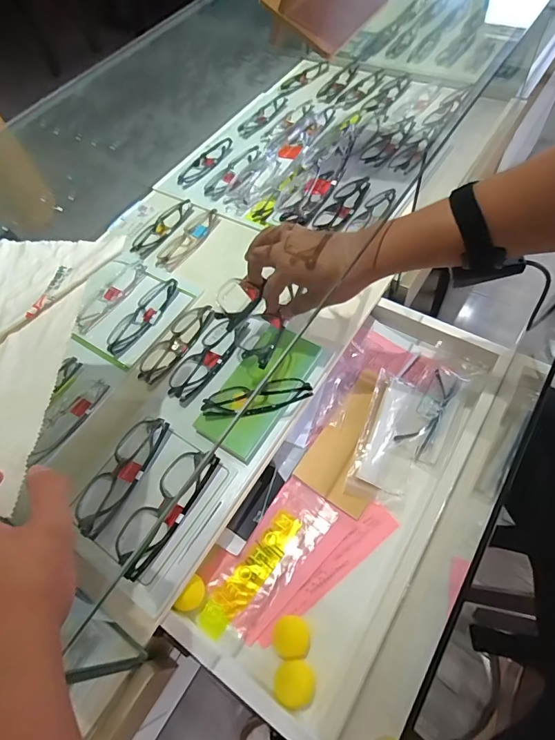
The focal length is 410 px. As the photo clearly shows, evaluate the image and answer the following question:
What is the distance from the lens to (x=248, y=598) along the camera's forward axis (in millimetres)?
488

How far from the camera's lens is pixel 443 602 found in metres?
0.47

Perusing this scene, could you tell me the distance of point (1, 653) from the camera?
202mm

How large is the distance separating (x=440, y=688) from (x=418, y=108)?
4.055ft

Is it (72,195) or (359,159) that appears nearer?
(359,159)

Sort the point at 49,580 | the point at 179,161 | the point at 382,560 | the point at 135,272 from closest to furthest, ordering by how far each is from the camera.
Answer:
the point at 49,580, the point at 382,560, the point at 135,272, the point at 179,161

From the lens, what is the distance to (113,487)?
49.3 cm

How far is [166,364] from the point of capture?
1.958ft

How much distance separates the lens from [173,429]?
528 mm

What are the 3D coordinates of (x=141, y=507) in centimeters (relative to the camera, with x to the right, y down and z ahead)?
(-15.7, 15.8, 47.4)

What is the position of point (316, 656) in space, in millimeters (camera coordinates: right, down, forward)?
(41, 304, 439)

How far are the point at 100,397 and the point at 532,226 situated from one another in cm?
53.3

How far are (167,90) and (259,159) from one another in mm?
390

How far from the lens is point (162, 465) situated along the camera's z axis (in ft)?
1.64

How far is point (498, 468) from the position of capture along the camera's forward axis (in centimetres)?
51.8

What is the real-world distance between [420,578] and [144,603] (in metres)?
0.31

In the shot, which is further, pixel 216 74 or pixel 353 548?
pixel 216 74

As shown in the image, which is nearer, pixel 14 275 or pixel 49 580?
pixel 49 580

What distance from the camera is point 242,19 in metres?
1.10

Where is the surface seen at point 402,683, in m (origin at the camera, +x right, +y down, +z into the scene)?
(0.130, 0.327, 0.430)

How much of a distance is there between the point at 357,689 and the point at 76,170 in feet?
3.35

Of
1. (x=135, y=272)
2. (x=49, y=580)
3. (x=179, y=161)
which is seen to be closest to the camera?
(x=49, y=580)

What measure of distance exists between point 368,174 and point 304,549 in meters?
0.62
